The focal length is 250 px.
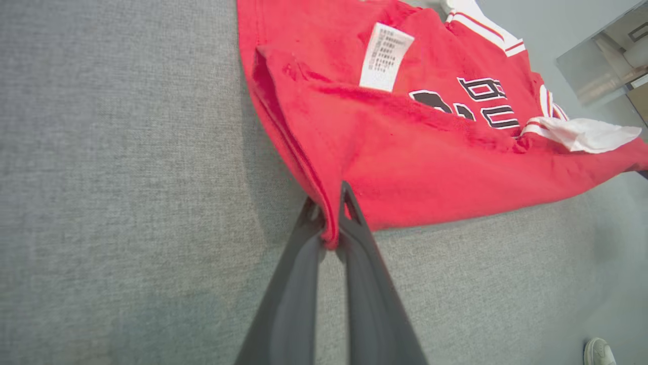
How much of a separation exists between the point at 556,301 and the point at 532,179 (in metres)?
0.11

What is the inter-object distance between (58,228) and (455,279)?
215 mm

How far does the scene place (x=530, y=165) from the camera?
220 millimetres

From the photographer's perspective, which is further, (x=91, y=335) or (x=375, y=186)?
(x=375, y=186)

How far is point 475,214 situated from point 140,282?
208 mm

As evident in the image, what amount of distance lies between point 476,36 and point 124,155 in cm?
33.4

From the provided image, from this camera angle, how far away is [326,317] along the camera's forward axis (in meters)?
0.13

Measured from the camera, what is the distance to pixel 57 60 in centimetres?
11.1

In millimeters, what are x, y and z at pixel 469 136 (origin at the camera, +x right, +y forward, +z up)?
(119, 199, 32)

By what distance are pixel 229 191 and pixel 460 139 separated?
0.18 metres

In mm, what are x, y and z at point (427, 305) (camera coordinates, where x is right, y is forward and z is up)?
(65, 151, -81)

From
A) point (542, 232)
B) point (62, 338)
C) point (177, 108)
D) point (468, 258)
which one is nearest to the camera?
point (62, 338)

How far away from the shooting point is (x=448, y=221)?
0.17m

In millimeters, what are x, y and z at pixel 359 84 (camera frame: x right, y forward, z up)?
(25, 170, 62)

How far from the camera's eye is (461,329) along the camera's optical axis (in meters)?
0.16

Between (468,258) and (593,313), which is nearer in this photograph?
(468,258)

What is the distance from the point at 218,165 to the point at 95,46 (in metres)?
0.09

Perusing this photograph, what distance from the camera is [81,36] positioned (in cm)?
11.8

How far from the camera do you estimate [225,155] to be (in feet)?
0.42

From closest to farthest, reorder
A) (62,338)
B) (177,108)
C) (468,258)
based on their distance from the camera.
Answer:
(62,338)
(177,108)
(468,258)

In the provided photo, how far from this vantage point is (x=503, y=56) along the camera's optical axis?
0.907 ft

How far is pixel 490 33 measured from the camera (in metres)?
0.28

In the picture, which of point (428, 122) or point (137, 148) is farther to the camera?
point (428, 122)
